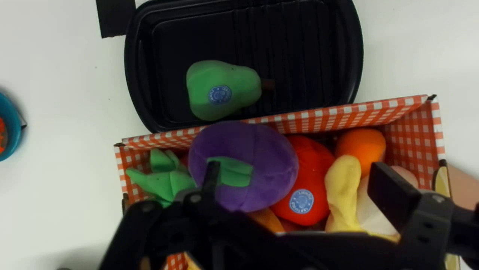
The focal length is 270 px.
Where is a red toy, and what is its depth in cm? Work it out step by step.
Pixel: (303, 208)
Endpoints: (296, 223), (316, 142)
Span in the image = √((316 − 296)² + (223 − 142)²) = 83 px
Actual span ≈ 7.5 cm
Depth = focal length × actual span ÷ span in the image = 270 × 7.5 ÷ 83 = 24.4 cm
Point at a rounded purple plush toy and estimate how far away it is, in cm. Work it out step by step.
Pixel: (253, 151)
Endpoints: (188, 158), (296, 176)
Span in the image = √((296 − 188)² + (176 − 158)²) = 109 px
Actual span ≈ 7.9 cm
Depth = focal length × actual span ÷ span in the image = 270 × 7.9 ÷ 109 = 19.6 cm
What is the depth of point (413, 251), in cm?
7.8
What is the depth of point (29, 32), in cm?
35.0
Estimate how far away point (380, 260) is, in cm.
8.4
